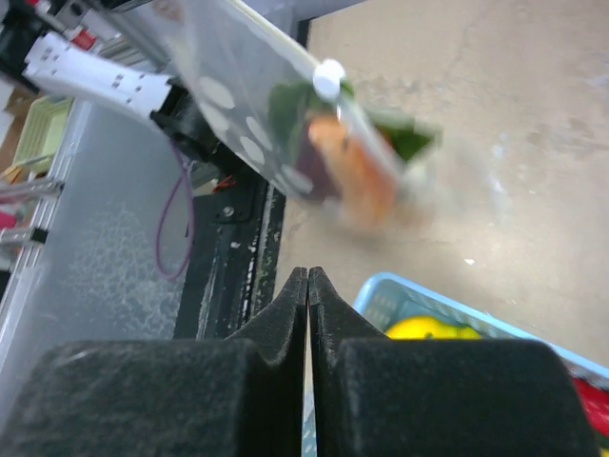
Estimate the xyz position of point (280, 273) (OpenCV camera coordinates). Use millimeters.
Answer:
(-38, 50, 468)

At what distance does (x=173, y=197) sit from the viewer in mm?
595

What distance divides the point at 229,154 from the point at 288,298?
1.401 ft

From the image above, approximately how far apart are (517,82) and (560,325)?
0.26 m

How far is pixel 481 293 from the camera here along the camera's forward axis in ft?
1.17

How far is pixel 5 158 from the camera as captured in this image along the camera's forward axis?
2.21 m

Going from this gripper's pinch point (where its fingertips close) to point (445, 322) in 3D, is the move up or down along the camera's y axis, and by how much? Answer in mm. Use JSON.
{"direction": "down", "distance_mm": 67}

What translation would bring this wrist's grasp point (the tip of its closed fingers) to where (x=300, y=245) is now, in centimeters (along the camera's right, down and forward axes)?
(-1.2, -0.1, 31.8)

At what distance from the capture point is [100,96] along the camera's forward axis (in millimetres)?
441

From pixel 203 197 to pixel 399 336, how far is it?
0.36 metres

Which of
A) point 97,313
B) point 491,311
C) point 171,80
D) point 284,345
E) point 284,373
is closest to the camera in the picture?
point 284,373

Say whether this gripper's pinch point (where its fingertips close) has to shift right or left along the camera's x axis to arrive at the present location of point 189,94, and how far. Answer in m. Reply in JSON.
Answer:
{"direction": "left", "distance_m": 0.139}

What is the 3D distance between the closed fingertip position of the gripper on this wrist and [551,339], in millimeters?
279

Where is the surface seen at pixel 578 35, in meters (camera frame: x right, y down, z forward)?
(0.286, -0.212, 0.395)

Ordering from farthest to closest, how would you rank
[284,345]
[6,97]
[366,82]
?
[6,97]
[366,82]
[284,345]

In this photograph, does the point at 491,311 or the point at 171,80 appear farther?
the point at 171,80

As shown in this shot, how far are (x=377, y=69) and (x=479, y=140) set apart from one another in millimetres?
181

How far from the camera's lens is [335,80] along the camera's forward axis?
0.19 m

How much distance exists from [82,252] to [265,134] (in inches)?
22.31

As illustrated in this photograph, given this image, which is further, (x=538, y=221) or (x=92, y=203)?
(x=92, y=203)

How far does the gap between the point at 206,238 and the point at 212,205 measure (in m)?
0.05

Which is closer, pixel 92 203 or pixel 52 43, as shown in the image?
pixel 52 43

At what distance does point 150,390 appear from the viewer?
32mm

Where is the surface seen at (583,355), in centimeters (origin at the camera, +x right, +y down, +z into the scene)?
(22.6, 10.1, 30.5)

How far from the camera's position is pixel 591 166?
0.35 meters

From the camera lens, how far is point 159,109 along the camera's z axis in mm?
425

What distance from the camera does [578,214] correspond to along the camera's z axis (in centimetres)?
34.0
